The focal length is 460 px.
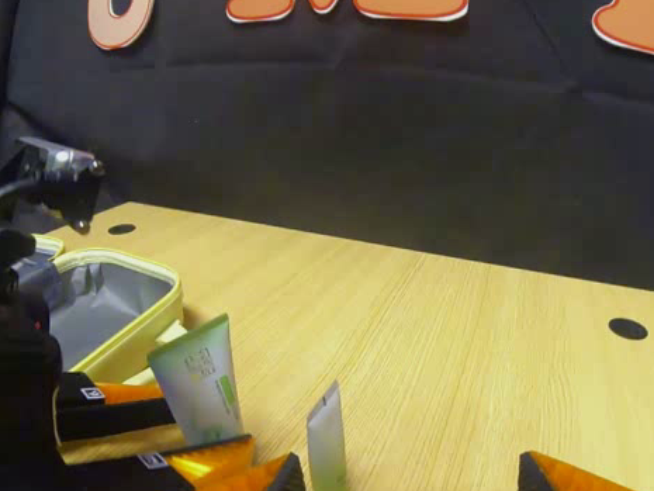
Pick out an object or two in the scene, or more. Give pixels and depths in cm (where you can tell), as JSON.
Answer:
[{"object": "suitcase", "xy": [121, 301], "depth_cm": 49.7}, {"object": "table", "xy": [487, 365], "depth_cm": 42.6}, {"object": "slim tube", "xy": [327, 453]}, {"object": "taller tube", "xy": [199, 376]}]

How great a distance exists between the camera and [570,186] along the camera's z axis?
53.8 cm

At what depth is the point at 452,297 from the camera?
1.835 ft

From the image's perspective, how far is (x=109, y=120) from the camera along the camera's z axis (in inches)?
32.19

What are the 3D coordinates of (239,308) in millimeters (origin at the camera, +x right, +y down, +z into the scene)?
(-104, 81, 537)

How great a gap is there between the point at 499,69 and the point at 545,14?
100mm

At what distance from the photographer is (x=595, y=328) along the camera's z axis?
0.482 m

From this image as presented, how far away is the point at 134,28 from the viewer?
2.291 feet

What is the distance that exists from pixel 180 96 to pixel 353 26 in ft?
1.079

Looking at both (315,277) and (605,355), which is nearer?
(605,355)

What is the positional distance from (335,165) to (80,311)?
0.413m

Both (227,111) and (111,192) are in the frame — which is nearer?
(227,111)

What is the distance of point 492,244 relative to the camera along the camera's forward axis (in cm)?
62.8

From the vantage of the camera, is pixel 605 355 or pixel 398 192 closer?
pixel 605 355

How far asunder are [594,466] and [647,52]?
1.676ft

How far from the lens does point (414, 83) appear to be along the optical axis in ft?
1.836

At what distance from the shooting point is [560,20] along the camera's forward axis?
0.440 m

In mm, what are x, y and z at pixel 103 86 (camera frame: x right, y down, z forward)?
(-444, -358, 786)
